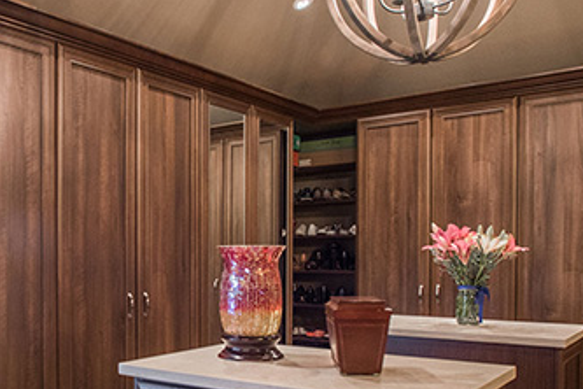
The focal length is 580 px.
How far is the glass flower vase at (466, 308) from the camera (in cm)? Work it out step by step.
Opposite edges: (468, 285), (468, 326)
Real span ≈ 17.7 cm
Span in pixels = 326 − 285 = 41 px
Depth = focal length × real span ÷ span in pixels = 580 × 17.7 ÷ 41 = 250.4 cm
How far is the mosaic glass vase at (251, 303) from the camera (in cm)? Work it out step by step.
Opposite edges: (251, 245), (251, 361)
Real span ≈ 32.0 cm
Span in pixels = 361 − 245 = 116 px
Depth = focal length × real span ÷ span in pixels = 580 × 32.0 ÷ 116 = 160.0 cm
